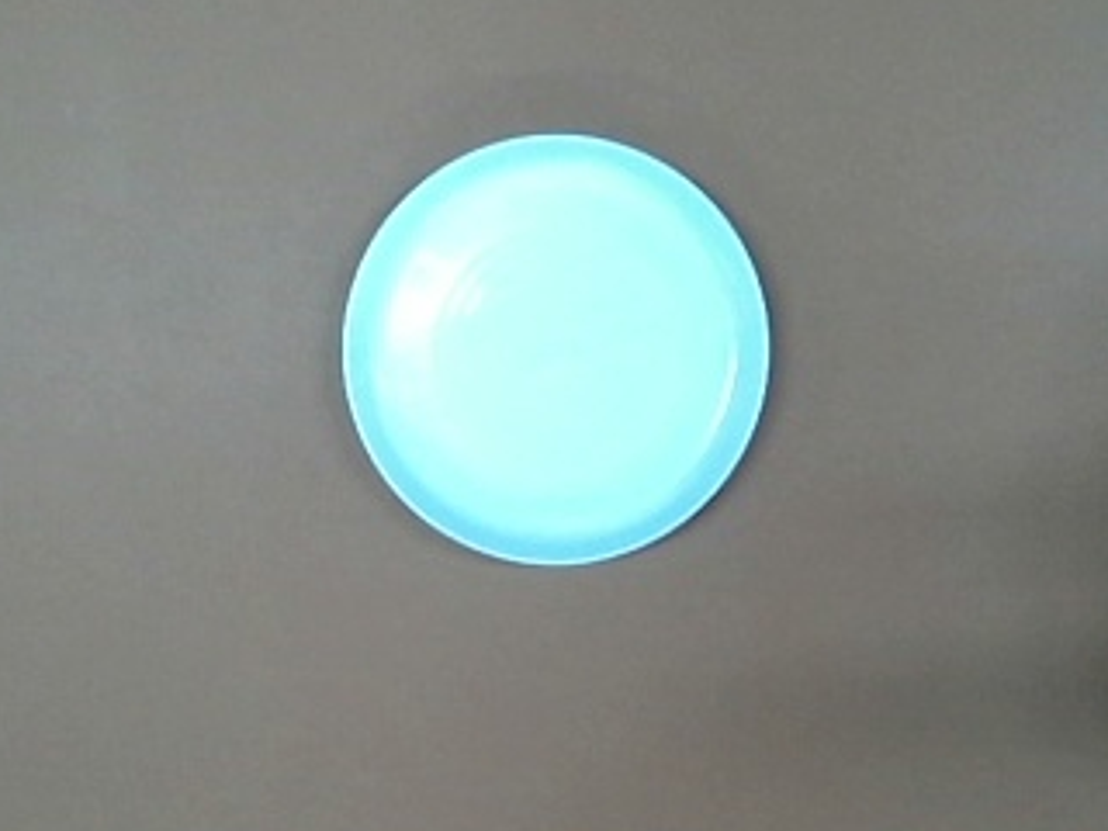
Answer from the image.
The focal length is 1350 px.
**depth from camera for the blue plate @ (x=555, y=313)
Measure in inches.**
about 23.2 in

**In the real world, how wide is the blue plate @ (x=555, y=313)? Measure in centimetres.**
about 18.5 cm

